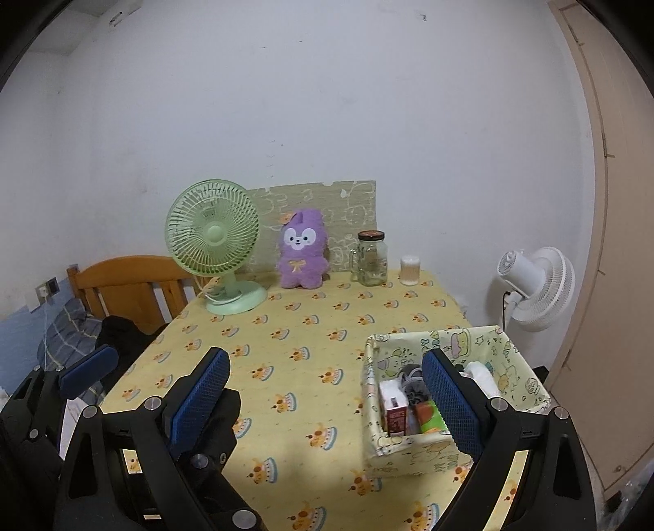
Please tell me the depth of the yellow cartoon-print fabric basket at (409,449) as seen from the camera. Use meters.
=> About 0.17 m from the camera.
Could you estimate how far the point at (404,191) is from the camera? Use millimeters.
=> Its depth is about 686 mm.
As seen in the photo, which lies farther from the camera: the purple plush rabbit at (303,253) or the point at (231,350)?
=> The purple plush rabbit at (303,253), it's more distant.
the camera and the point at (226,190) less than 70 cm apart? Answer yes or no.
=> yes
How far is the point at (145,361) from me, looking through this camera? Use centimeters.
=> Around 41 cm.
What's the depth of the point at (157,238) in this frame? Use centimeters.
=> The camera is 76 cm from the point at (157,238).
